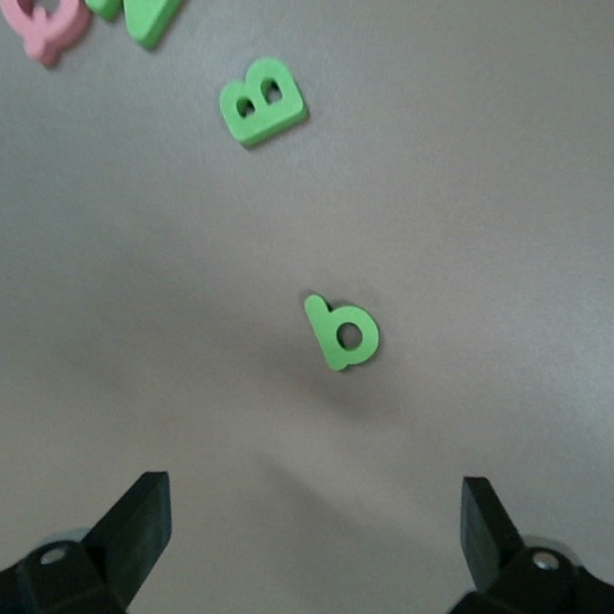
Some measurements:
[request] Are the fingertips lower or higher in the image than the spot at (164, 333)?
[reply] lower
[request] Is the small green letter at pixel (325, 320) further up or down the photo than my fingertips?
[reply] up
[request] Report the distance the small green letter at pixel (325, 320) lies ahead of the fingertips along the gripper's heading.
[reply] approx. 4.3 centimeters
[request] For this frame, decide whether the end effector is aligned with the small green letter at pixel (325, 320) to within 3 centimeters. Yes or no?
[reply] no
